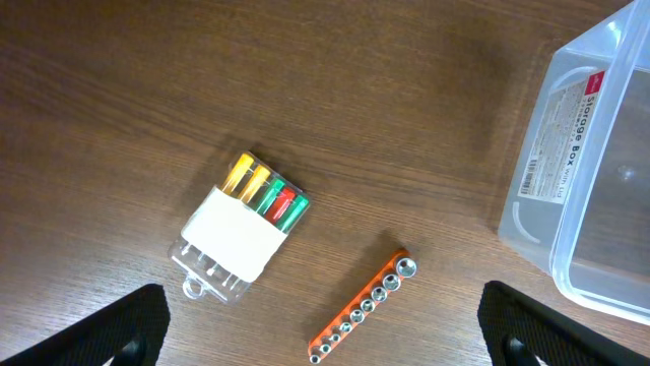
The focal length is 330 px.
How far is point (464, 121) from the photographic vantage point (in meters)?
0.27

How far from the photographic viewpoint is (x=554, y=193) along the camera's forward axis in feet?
0.65

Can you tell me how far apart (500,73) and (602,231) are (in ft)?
0.51

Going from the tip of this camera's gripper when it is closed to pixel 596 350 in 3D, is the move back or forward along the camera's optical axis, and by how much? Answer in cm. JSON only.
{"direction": "back", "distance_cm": 3.7}

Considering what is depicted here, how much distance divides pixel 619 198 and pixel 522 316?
10.68 inches

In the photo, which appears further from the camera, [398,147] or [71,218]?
[71,218]

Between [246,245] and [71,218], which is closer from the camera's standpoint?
[246,245]

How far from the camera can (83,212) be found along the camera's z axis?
294 millimetres

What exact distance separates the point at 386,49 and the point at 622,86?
0.515 feet

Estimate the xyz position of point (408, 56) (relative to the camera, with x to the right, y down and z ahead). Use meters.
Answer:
(0.067, -0.104, 0.269)

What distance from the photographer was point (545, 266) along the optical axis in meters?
0.19

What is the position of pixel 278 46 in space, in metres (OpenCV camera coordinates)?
(-0.040, -0.115, 0.275)

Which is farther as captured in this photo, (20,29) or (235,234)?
(20,29)

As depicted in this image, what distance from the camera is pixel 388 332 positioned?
28.3cm

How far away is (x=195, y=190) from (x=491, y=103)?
0.26 meters

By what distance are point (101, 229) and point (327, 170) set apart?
21.1 centimetres

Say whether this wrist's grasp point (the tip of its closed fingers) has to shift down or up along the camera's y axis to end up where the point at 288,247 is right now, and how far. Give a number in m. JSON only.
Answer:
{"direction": "down", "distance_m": 0.021}

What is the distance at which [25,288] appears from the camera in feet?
0.99

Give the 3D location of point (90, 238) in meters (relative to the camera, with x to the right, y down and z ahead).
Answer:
(-0.213, 0.049, 0.295)

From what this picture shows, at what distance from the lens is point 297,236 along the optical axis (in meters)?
0.28

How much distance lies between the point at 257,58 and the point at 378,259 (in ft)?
0.65

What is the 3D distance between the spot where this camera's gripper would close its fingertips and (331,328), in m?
0.20

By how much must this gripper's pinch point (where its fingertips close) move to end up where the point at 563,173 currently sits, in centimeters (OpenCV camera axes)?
(14.1, -4.0, 9.9)

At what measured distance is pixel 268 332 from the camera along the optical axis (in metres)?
0.29

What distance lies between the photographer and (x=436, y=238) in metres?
0.28
